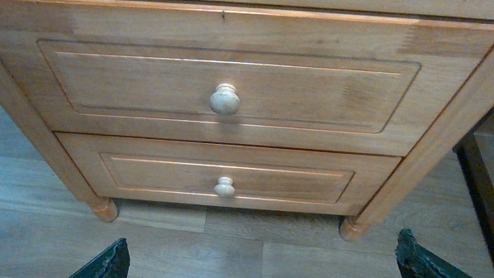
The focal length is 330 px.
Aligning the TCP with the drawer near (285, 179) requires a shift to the right.
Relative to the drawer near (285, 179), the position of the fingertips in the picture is lower.
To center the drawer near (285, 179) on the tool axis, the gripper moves 6.0 cm right and 14.2 cm down.
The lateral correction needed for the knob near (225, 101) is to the left.
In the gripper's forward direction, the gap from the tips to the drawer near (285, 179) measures 27.5 cm.
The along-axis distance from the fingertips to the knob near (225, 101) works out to 19.7 cm.
